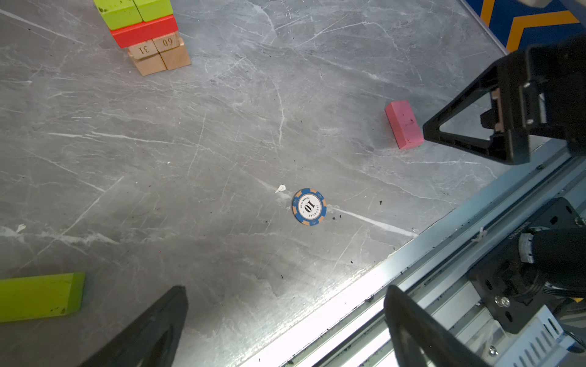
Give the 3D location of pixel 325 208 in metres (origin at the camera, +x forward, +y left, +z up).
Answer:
(0.237, -0.045, -0.031)

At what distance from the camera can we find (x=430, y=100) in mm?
312

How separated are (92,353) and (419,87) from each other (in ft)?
1.57

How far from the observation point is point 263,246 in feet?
0.72

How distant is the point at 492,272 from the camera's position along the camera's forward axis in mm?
241

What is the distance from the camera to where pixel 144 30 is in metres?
0.20

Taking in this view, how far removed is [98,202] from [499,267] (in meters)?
0.45

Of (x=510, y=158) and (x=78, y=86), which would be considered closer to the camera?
(x=510, y=158)

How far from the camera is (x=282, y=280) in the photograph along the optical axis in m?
0.21

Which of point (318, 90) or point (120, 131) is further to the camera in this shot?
point (318, 90)

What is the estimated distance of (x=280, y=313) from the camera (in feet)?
0.67

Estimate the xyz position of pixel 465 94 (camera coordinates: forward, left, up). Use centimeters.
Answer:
(16.2, -14.3, 6.2)

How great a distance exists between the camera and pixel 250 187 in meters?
0.23

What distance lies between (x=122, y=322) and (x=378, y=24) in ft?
1.62

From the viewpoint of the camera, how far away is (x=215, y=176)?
0.761 feet

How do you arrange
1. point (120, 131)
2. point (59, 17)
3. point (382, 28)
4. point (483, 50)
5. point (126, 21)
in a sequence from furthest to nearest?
point (483, 50) → point (382, 28) → point (59, 17) → point (120, 131) → point (126, 21)

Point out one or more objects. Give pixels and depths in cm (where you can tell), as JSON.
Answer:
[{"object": "tower", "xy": [149, 34], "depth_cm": 21.1}, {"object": "loose lime green block", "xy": [38, 297]}, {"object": "table", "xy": [222, 143], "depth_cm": 24.4}]

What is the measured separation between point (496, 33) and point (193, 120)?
628 millimetres
